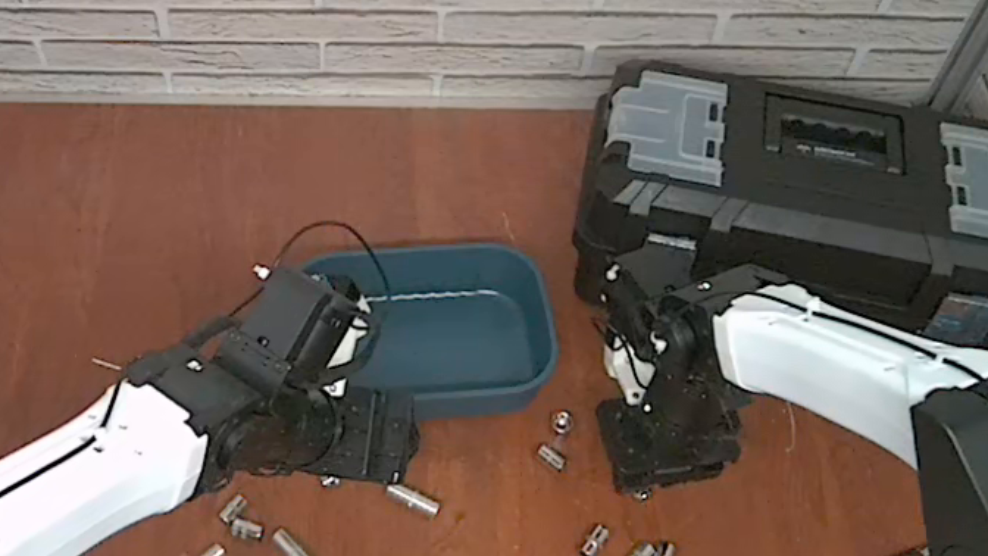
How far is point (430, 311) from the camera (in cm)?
105.7
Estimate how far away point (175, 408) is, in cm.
59.5
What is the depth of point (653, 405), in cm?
81.0
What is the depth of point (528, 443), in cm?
96.7
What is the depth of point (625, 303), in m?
0.816
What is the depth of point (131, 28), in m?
1.191
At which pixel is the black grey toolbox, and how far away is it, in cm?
(922, 206), 91.2 cm
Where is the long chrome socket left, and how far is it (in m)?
(290, 546), 0.895 m
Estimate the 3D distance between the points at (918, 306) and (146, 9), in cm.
82.2
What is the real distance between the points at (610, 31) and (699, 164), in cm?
29.8
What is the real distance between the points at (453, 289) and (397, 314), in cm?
6.2
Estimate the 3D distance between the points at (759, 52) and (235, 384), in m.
0.830
